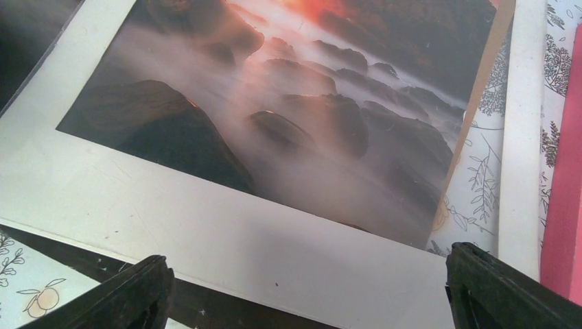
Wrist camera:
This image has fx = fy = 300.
Seen from the camera, which is farther off, the spot at pixel (141,44) or the spot at pixel (556,149)?
The spot at pixel (556,149) sits farther back.
Quick one: depth of the spot at pixel (545,247), in cm?
The spot at pixel (545,247) sits about 18.0 cm away.
Estimate the distance that separates the spot at pixel (24,31) and the spot at pixel (545,247). [cm]
roughly 33.5 cm
What's the distance to the spot at pixel (563,162) from the camera position, in cm?
19.6 cm from the camera.
Say the depth of the spot at pixel (434,239). [cm]
I'd say 17.3 cm.
is the spot at pixel (24,31) closer than 37 cm to the camera
Yes or no?
yes
